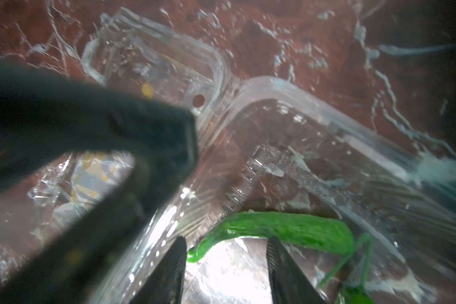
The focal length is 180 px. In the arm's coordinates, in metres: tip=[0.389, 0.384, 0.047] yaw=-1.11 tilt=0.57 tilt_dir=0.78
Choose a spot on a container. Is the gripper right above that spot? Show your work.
Container: at (289, 156)
Going straight down, the gripper lands at: (232, 229)
Gap right in the image: about 0.038 m
Gap up in the image: about 0.045 m
Image right, in the arm's axes = (cos(yaw), sin(yaw)) = (cos(-1.11), sin(-1.11)) = (0.445, -0.896)
Image up, in the arm's axes = (-sin(yaw), cos(yaw)) = (0.896, 0.445)
Move = gap right * image right + gap up * image up = 0.038 * (0.445, -0.896) + 0.045 * (0.896, 0.445) = (0.057, -0.014) m
Target = tip + move = (0.389, 0.384) + (0.057, -0.014) = (0.446, 0.370) m
Length of the move = sqrt(0.057^2 + (-0.014)^2) = 0.059 m
Lined up (within 0.02 m)? 0.059 >= 0.02, so no
